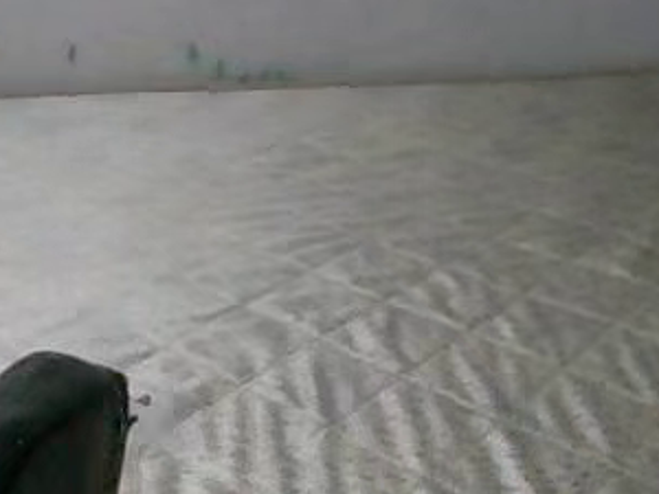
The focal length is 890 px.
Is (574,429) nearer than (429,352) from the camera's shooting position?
Yes

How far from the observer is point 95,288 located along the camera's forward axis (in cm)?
88.2

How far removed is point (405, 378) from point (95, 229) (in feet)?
1.405

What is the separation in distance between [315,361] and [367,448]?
0.123 m

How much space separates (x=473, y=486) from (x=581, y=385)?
15.7 cm

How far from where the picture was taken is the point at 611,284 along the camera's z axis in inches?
34.07

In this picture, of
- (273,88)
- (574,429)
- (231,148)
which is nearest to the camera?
(574,429)

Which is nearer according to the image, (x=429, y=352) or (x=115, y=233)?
(x=429, y=352)

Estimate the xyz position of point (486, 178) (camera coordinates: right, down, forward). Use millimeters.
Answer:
(191, -81, 1089)

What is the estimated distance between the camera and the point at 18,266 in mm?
922

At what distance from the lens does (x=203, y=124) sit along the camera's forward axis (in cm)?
127.6

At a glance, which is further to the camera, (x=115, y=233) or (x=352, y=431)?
(x=115, y=233)

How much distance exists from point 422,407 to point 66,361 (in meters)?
0.631

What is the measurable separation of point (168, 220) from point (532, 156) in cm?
46.8

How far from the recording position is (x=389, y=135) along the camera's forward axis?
122.0 centimetres

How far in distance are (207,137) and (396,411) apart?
0.640 metres

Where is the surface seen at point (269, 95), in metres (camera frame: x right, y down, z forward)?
(-0.090, -0.225, 1.374)

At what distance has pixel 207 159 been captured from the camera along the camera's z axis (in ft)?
3.817

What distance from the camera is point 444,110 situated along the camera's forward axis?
1300 millimetres

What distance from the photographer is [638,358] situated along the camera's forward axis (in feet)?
2.485

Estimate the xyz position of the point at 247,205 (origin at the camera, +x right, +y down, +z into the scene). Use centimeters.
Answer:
(-9.4, -4.6, 104.1)

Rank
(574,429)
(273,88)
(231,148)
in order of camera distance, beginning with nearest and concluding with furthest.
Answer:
(574,429)
(231,148)
(273,88)

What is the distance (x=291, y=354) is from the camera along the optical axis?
0.773 meters
